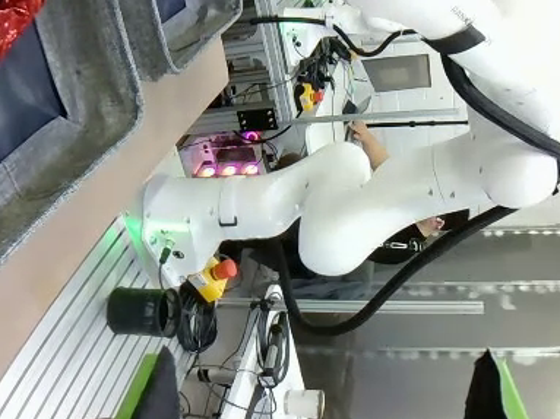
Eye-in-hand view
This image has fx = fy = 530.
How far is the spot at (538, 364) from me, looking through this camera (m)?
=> approximately 3.034 meters
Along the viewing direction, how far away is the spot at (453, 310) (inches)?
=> approximately 135.4 inches
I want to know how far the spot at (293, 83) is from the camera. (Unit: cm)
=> approximately 194.5 centimeters
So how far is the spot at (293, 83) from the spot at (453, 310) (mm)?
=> approximately 2200 millimeters
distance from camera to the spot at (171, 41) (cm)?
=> approximately 72.3 centimeters
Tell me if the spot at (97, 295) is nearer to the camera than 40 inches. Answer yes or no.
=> yes
